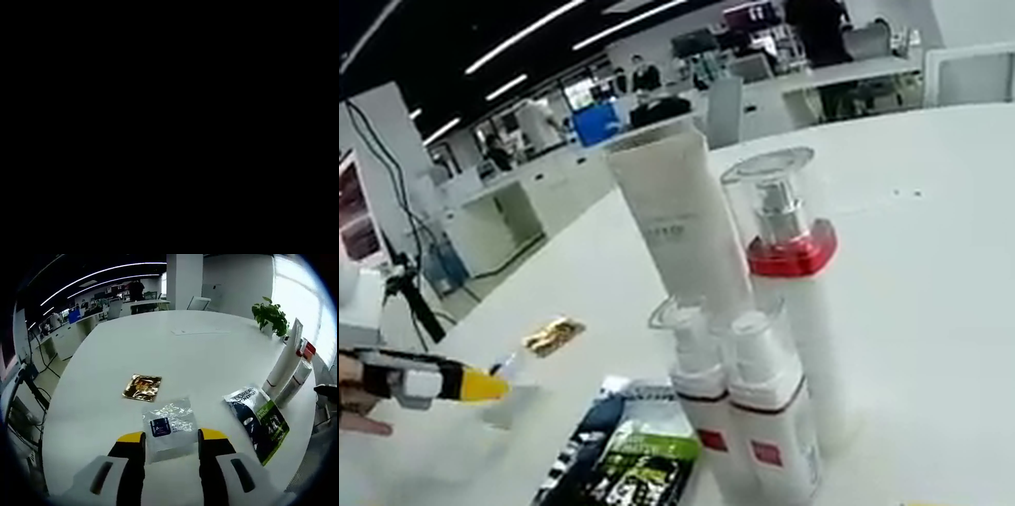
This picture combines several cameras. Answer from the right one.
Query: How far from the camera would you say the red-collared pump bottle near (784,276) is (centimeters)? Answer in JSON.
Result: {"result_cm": 19.0}
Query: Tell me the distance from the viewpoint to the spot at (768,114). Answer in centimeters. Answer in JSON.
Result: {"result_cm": 230.0}
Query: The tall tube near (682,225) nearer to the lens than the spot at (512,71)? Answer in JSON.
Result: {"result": true}
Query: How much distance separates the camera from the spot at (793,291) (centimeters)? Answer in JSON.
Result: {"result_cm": 19.0}
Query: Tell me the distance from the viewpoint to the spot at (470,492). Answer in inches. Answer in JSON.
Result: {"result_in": 11.5}
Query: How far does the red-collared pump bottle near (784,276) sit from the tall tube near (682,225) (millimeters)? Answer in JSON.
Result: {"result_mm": 59}
